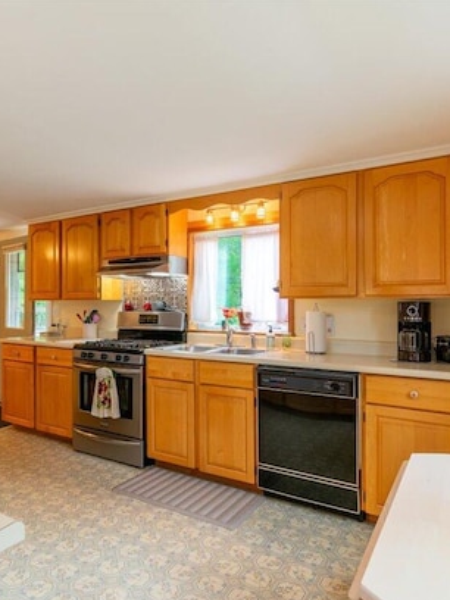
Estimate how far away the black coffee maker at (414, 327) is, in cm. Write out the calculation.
Edge pixels: (414, 300), (414, 362)
Real size ≈ 38.3 cm
Size in the image = 362 - 300 = 62 px
Focal length ≈ 440 px
Distance = focal length * real size / size in the image = 440 * 38.3 / 62 = 271.8 cm
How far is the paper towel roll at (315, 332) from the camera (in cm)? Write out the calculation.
Edge pixels: (315, 310), (315, 354)
Real size ≈ 30.7 cm
Size in the image = 354 - 310 = 44 px
Distance = focal length * real size / size in the image = 440 * 30.7 / 44 = 307.0 cm
